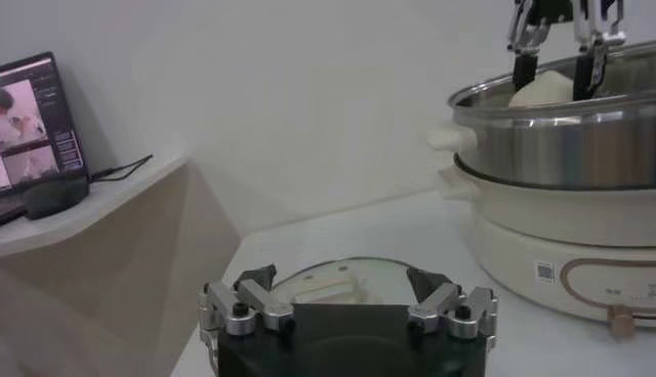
* **true distance the point at (3, 215) to the point at (623, 118):** 756 mm
* **the point at (390, 137)/the point at (623, 118) farther from lens:** the point at (390, 137)
* **distance camera to the point at (315, 142):** 684 mm
* **z offset the point at (3, 215) from the point at (539, 94):** 172 mm
* **shallower of the point at (193, 318) and the point at (641, 324):** the point at (641, 324)
* **estimated 3D distance, the point at (390, 137) to the point at (539, 94):** 352 mm
